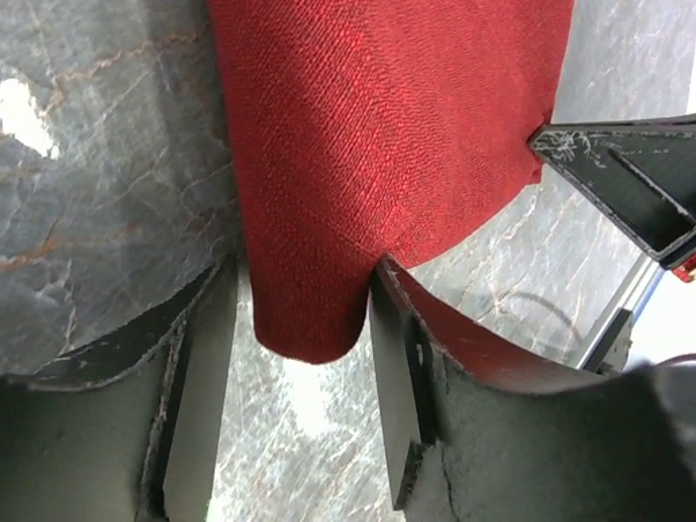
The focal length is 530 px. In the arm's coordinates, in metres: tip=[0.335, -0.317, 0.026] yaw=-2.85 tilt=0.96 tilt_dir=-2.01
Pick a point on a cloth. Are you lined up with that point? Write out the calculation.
Cloth: pixel (389, 8)
Where the gripper would land, going straight down: (300, 265)
Gap right in the image ≈ 0.031 m
Gap up in the image ≈ 0.071 m
Image right, in the arm's axes = (cos(yaw), sin(yaw)) = (cos(-2.85), sin(-2.85)) = (-0.958, -0.287)
Image up, in the arm's axes = (-sin(yaw), cos(yaw)) = (0.287, -0.958)
Move = gap right · image right + gap up · image up = 0.031 · (-0.958, -0.287) + 0.071 · (0.287, -0.958) = (-0.009, -0.077) m
Goal = tip + move = (0.335, -0.317) + (-0.009, -0.077) = (0.326, -0.394) m
Length of the move = √((-0.009)² + (-0.077)²) = 0.078 m
Lined up (within 0.02 m)? 0.078 ≥ 0.02, so no
